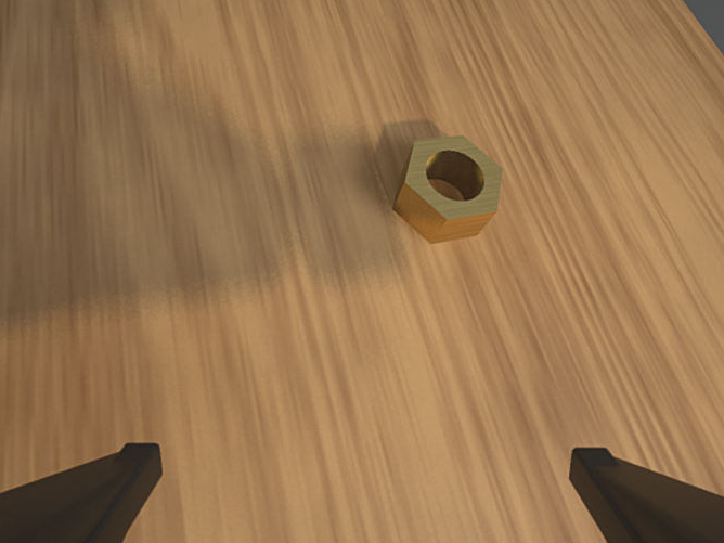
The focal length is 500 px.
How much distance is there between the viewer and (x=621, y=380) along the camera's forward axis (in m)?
0.165

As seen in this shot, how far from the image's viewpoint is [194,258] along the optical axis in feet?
0.506

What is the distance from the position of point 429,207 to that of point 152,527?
4.63 inches

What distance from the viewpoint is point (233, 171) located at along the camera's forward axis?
0.559ft

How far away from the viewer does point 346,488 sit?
135 mm

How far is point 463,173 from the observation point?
0.179m

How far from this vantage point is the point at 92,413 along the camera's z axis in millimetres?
130

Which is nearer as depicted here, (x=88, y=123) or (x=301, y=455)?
(x=301, y=455)

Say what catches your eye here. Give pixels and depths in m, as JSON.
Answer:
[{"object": "nut", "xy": [455, 171], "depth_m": 0.180}]

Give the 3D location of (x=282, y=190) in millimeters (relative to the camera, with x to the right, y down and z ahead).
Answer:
(-28, -28, 171)

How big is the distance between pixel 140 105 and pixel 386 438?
5.53 inches

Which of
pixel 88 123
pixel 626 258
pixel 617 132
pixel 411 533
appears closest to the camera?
pixel 411 533

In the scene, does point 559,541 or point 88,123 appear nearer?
point 559,541

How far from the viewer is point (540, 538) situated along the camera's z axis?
0.456 feet

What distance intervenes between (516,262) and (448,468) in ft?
0.247

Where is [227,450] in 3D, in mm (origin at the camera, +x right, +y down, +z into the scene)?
(-36, 48, 133)

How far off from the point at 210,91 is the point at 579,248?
14.9 cm

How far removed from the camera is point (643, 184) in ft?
0.675
